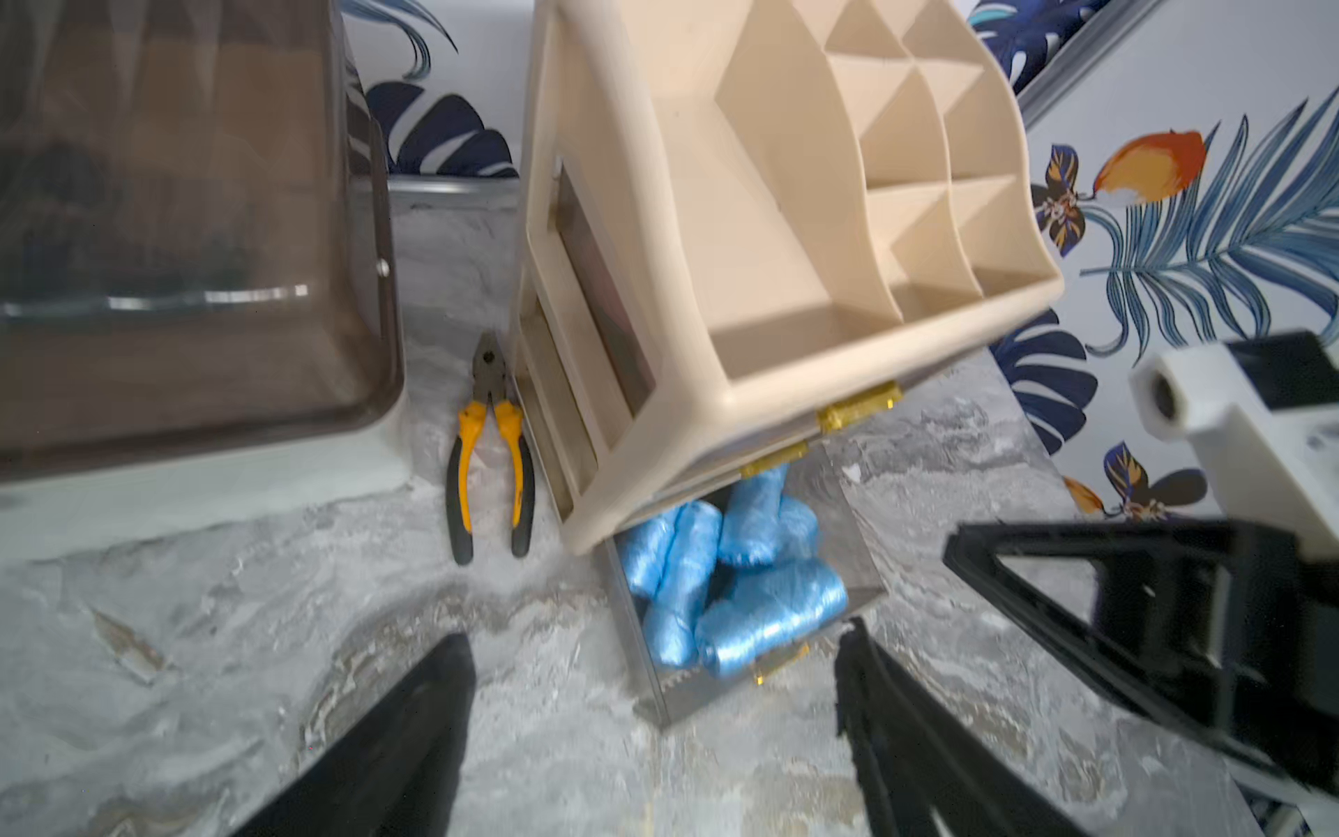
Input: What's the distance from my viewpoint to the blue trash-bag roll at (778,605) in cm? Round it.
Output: about 30 cm
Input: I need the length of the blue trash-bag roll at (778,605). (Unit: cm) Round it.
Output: about 10 cm
